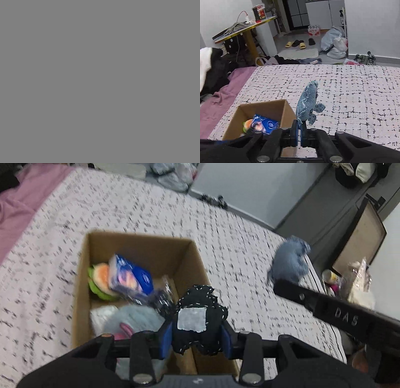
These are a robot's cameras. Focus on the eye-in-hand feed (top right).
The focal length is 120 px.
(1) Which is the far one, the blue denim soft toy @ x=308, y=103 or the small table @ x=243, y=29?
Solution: The small table, by depth.
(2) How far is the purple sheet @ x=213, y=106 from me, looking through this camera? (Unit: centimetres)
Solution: The purple sheet @ x=213, y=106 sits about 51 centimetres away.
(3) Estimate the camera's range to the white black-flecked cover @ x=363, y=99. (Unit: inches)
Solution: Approximately 14 inches.
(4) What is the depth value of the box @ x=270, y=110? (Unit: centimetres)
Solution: Around 32 centimetres.
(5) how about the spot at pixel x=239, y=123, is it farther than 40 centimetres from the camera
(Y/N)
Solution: N
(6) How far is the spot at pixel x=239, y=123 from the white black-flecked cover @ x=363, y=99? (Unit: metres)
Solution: It comes to 0.39 metres.
